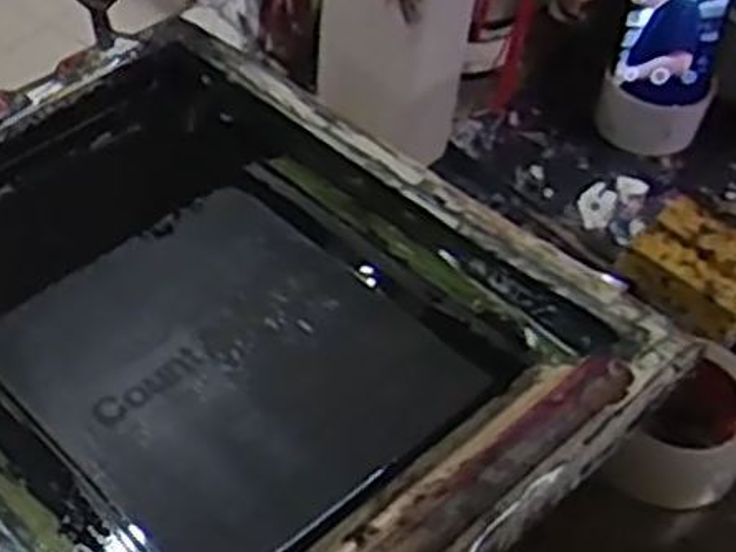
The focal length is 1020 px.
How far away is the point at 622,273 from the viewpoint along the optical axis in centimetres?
74.2

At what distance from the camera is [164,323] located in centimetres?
67.4

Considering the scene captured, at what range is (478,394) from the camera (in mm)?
638

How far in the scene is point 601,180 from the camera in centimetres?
80.7

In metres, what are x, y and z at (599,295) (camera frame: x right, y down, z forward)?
(0.141, 0.013, 0.639)

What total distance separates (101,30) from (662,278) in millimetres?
481

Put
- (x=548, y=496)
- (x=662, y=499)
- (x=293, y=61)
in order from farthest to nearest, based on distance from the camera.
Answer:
(x=293, y=61)
(x=662, y=499)
(x=548, y=496)

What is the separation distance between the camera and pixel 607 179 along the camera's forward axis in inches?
31.89

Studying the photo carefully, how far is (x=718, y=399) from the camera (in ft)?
2.202

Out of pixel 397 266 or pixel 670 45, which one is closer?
pixel 397 266

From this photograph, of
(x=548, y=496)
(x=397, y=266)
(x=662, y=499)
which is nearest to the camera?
(x=548, y=496)

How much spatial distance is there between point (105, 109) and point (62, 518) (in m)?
0.377

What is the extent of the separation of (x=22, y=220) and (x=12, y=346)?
151 millimetres

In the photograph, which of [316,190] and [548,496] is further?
[316,190]

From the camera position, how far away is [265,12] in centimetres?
87.4

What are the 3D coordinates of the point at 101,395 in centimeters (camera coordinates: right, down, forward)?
(-17.0, 7.6, 63.2)

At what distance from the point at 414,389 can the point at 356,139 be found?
0.655 ft

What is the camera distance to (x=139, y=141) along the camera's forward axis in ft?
2.740

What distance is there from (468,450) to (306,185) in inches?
11.11

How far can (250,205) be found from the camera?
2.457ft

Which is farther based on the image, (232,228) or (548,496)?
(232,228)

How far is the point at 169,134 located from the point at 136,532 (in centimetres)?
38.0

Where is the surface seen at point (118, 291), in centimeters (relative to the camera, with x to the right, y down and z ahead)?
(-17.3, 1.1, 69.4)
